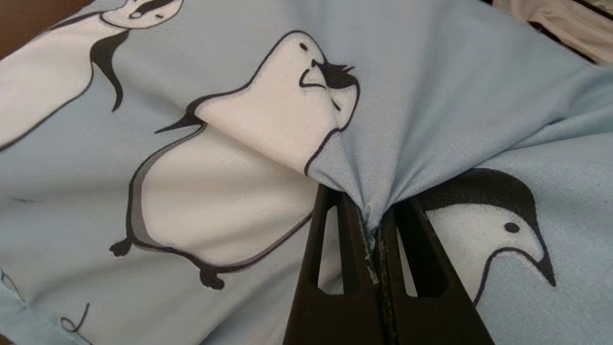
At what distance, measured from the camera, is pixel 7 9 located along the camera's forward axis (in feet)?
1.50

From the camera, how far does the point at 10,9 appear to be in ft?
1.51

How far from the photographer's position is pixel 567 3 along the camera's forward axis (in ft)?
1.99

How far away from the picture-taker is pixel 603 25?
0.58 m
